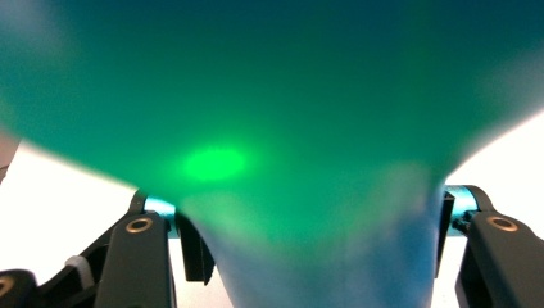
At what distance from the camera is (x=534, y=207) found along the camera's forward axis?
0.148m

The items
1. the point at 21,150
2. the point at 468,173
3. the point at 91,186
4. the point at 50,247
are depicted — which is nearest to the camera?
the point at 468,173

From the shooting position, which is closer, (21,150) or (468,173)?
(468,173)

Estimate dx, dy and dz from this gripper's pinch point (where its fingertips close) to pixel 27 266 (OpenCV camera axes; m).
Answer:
(-0.170, 0.068, 0.071)

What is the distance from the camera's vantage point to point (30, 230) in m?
0.207

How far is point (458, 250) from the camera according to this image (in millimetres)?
129

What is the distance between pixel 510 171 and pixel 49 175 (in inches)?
14.02

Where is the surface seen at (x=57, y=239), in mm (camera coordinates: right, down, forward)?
(-152, 61, 195)

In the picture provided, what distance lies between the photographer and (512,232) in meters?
0.064

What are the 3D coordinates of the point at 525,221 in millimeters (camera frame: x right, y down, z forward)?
(131, 35, 143)

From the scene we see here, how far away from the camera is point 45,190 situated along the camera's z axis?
23.7 centimetres

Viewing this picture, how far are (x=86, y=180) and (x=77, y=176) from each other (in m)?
0.014

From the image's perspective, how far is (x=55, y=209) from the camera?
217mm

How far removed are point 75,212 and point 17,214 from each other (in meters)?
0.055

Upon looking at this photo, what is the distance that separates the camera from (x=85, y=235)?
0.633 feet

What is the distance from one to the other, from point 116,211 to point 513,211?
251 millimetres

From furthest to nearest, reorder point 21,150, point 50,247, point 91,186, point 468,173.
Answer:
1. point 21,150
2. point 91,186
3. point 50,247
4. point 468,173

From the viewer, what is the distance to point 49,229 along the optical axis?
0.668 feet

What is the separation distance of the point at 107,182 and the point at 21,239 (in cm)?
6.6

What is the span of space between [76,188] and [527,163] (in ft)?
1.068

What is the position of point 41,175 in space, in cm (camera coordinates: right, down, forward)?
(-21.1, 2.0, 25.4)

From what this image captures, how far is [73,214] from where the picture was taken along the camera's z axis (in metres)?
0.209

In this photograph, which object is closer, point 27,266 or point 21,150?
point 27,266

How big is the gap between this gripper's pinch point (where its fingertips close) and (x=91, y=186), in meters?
0.197

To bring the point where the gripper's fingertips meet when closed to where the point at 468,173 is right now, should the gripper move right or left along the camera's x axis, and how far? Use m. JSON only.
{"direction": "right", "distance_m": 0.112}
